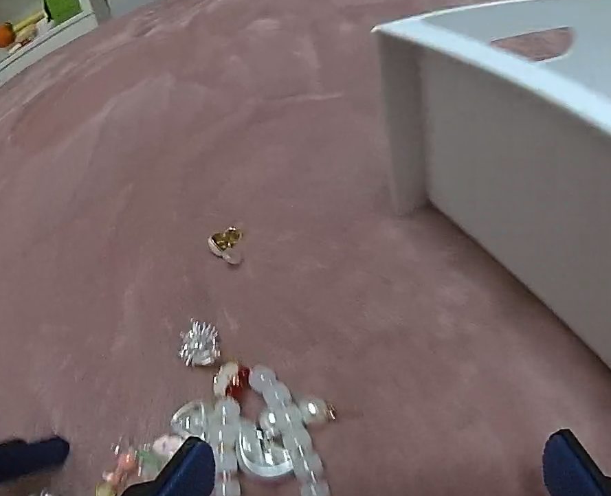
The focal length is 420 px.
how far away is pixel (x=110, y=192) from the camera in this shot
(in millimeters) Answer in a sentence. The distance from the camera to pixel (x=110, y=192) is 276 mm.
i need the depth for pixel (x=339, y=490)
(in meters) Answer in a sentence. From the viewpoint of this photo, pixel (x=339, y=490) is 0.128 m away.
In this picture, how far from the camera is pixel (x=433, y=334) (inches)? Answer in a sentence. Pixel (x=433, y=334) appears at a camera distance of 6.3 in.
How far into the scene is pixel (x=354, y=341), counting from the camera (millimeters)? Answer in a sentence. From the lens, pixel (x=354, y=341) is about 167 mm away.
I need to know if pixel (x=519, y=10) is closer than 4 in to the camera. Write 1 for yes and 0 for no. 0
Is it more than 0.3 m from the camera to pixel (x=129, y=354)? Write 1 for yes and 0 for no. 0
